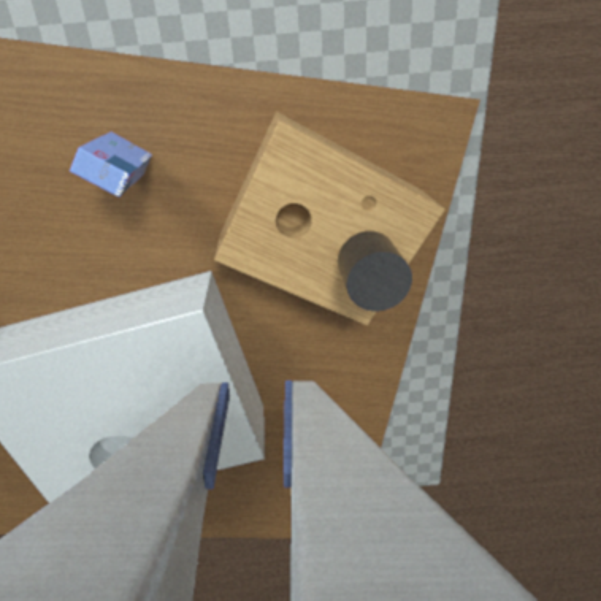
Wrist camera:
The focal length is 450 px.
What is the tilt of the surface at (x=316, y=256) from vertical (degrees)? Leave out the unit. 90
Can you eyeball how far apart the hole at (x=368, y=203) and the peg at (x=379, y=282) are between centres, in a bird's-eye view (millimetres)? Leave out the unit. 35
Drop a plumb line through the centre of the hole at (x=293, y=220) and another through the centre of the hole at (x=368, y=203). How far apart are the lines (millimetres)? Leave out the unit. 45
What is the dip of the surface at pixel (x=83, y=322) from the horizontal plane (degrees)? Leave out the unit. 90
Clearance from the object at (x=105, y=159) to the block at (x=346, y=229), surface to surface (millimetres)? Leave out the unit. 60
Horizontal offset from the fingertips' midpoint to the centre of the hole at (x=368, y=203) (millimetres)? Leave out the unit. 65
